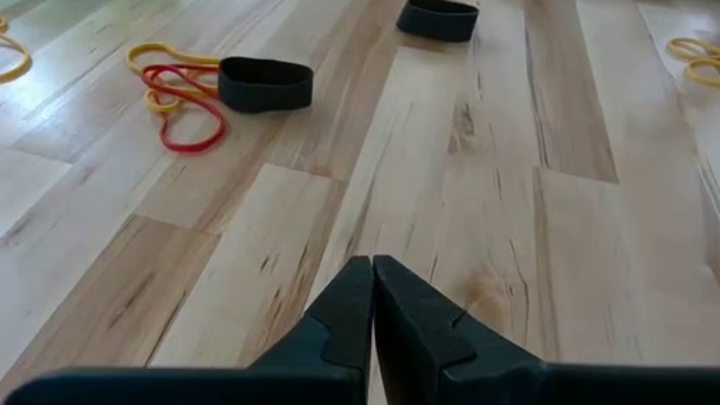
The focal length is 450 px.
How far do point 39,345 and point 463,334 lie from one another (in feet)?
0.508

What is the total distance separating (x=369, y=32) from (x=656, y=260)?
229 mm

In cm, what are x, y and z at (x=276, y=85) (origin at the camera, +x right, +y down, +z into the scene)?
(-4.5, -6.3, 24.2)

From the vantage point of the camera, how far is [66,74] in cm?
26.2

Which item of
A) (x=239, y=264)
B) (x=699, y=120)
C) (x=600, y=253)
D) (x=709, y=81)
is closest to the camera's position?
(x=239, y=264)

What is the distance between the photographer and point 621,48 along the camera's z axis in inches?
13.51

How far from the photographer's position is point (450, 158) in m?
0.240

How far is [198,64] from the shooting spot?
0.897 feet

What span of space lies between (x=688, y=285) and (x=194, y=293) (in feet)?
0.669

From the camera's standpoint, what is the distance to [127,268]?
176mm

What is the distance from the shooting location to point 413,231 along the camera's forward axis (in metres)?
0.204

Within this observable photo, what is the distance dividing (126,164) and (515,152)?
20.1cm

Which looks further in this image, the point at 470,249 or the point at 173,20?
the point at 173,20

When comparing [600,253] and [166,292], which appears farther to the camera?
[600,253]

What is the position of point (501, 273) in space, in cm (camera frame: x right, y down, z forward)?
(5.9, 2.9, 19.2)

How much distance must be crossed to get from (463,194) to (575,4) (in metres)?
0.271

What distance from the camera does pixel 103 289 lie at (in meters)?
0.168

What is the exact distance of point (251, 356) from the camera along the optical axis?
15.7cm

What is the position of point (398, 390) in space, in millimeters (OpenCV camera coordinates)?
(7, 33, 80)

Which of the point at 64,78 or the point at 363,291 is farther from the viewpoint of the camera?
the point at 64,78

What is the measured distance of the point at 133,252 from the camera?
18.1 centimetres

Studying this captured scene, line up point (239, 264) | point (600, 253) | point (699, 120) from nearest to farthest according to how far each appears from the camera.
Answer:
1. point (239, 264)
2. point (600, 253)
3. point (699, 120)

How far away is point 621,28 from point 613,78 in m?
0.088
